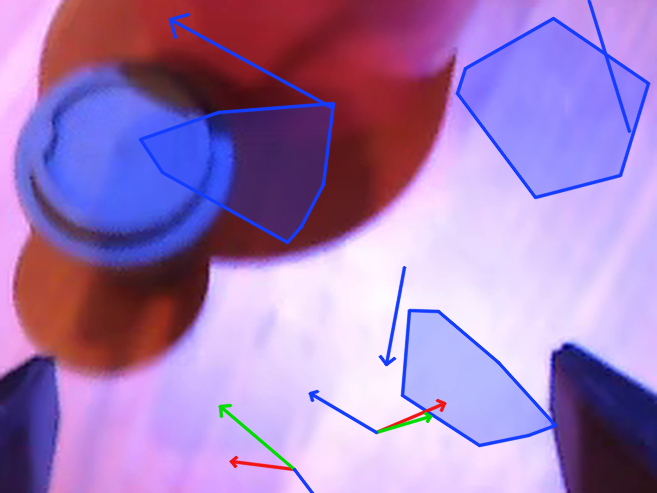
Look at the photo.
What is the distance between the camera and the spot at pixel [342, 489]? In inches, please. The depth of the spot at pixel [342, 489] is 8.1 inches.
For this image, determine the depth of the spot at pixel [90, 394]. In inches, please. Measured from the camera, the spot at pixel [90, 394] is 8.2 inches away.
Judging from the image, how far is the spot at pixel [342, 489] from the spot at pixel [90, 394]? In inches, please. A string stretched from the spot at pixel [342, 489] to the spot at pixel [90, 394] would measure 1.9 inches.
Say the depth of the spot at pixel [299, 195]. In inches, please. Looking through the camera, the spot at pixel [299, 195] is about 8.8 inches away.
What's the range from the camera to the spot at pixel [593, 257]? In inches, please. The distance between the lens and the spot at pixel [593, 257] is 8.8 inches.
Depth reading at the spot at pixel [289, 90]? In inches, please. Relative to the camera, the spot at pixel [289, 90] sits at a depth of 8.1 inches.
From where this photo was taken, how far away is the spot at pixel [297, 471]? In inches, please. Measured from the camera, the spot at pixel [297, 471] is 8.1 inches away.
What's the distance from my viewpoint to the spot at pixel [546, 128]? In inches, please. Measured from the camera, the spot at pixel [546, 128] is 9.2 inches away.
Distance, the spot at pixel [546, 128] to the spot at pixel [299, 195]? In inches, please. The real-world distance between the spot at pixel [546, 128] and the spot at pixel [299, 195] is approximately 2.1 inches.
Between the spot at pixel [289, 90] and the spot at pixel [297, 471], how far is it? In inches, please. The distance from the spot at pixel [297, 471] to the spot at pixel [289, 90] is 2.7 inches.
